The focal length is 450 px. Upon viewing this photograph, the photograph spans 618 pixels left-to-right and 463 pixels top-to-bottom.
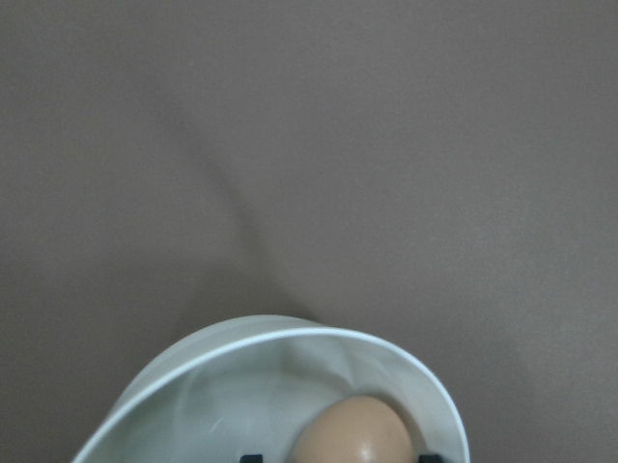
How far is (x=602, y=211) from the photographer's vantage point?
0.598 feet

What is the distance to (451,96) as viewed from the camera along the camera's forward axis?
0.549ft

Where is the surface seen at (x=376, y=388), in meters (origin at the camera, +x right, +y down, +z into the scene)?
(0.025, 0.058, 0.169)

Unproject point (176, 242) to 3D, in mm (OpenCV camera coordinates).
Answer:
(-47, 3, 160)

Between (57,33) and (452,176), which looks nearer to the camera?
(57,33)

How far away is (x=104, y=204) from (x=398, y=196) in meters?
0.10

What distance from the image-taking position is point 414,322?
17.7cm

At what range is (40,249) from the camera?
0.15 m

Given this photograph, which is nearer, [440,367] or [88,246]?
[88,246]

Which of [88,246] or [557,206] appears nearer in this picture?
[88,246]

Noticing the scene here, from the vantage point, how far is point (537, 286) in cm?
18.3

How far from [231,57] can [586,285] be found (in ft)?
0.55

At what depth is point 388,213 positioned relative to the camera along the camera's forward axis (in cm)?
17.0

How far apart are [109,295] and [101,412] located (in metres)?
0.04

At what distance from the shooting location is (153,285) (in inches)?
6.33

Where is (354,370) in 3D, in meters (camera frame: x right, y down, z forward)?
(0.017, 0.051, 0.168)

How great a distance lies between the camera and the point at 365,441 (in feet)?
0.49

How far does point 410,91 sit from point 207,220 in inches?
3.46

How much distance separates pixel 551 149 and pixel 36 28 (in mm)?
189

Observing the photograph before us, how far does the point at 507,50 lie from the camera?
6.62 inches

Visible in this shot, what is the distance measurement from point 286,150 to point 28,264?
0.10m
